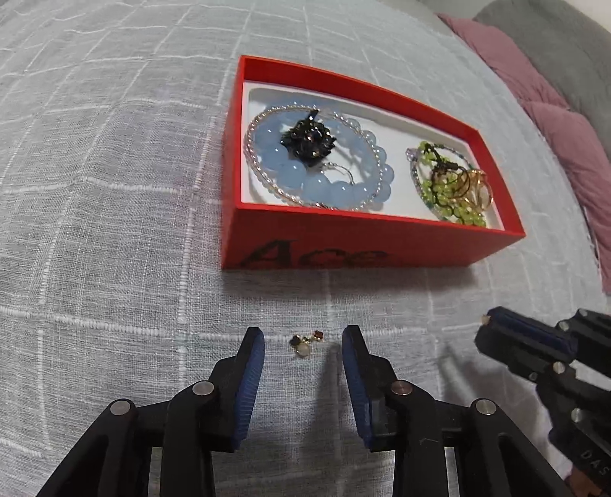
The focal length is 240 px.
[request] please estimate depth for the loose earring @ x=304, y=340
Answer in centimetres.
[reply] about 12.3 cm
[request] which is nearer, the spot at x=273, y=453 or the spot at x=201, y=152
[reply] the spot at x=273, y=453
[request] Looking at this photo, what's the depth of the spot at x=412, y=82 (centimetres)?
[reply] about 28.1 cm
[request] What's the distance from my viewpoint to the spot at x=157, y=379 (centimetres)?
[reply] about 9.3 cm
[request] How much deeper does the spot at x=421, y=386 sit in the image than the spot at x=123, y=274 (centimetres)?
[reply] about 3.2 cm
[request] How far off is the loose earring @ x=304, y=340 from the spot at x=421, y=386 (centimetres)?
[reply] about 7.6 cm
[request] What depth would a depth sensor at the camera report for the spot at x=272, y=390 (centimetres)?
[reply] about 10.9 cm
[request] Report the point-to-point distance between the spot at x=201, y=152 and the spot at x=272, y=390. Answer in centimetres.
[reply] about 12.7 cm
